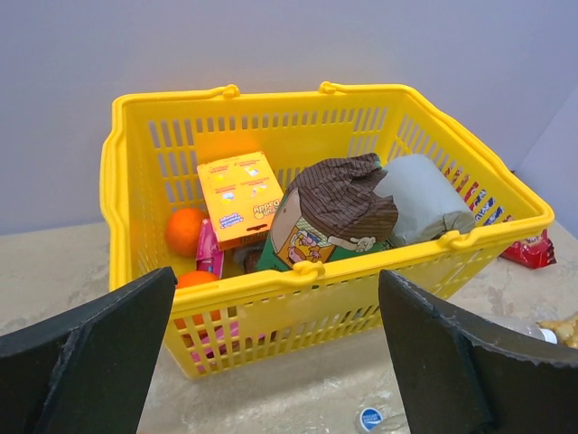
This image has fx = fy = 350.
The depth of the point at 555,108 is 779 mm.
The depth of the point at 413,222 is 428 mm.
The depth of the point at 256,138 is 531 mm.
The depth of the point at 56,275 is 520 mm.
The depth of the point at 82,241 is 570 mm.
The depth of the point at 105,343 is 94 mm.
